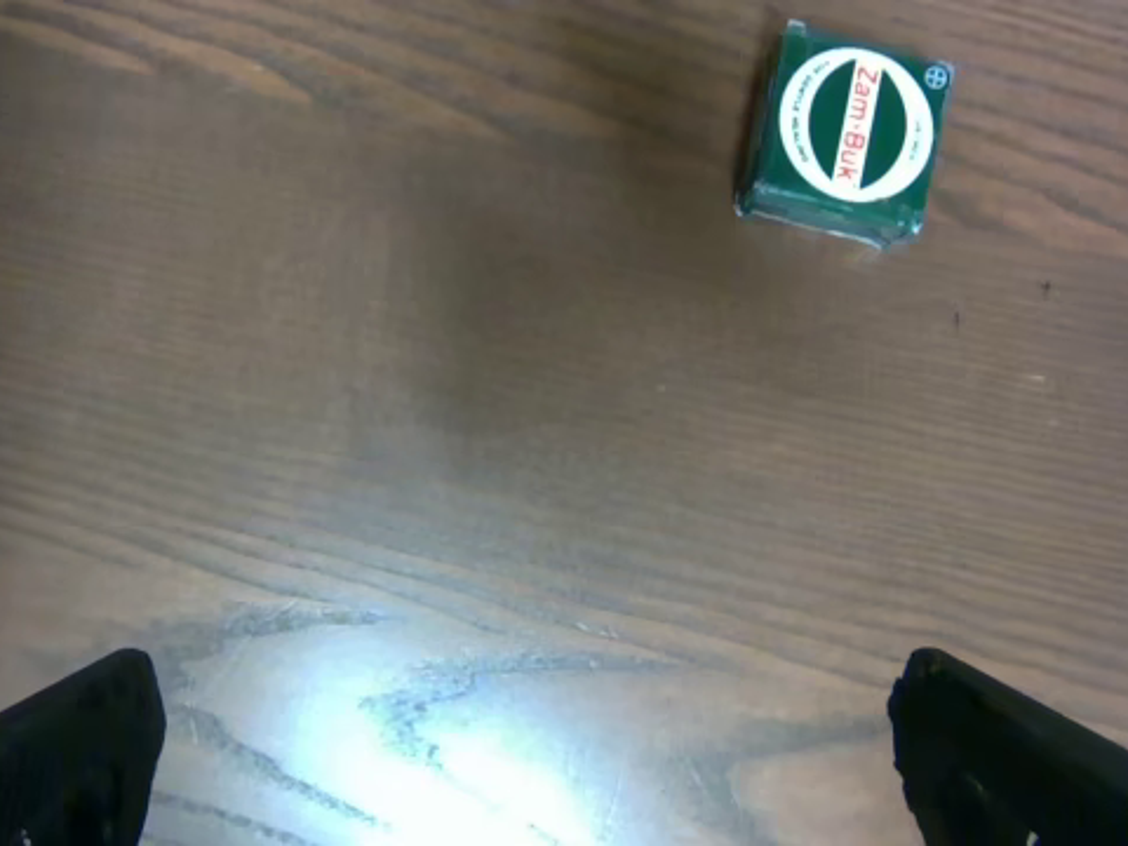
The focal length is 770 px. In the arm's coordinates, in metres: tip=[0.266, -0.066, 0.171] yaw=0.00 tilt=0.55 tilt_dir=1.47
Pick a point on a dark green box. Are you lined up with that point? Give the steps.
Dark green box: pixel (847, 137)
Spot straight below the gripper: (489, 562)
Offset right in the picture ~ 0.123 m
Offset up in the picture ~ 0.150 m
Picture right, in the arm's axes = (cos(yaw), sin(yaw)) = (cos(0.00), sin(0.00)) = (1.000, 0.000)
Picture up, in the arm's axes = (-sin(yaw), cos(yaw)) = (0.000, 1.000)
Move = offset right * picture right + offset up * picture up = 0.123 * (1.000, 0.000) + 0.150 * (0.000, 1.000) = (0.123, 0.150) m
Target = tip + move = (0.266, -0.066) + (0.123, 0.150) = (0.389, 0.084) m
Length of the move = sqrt(0.123**2 + 0.150**2) = 0.194 m
Lined up (within 0.02 m)? 0.194 >= 0.02, so no
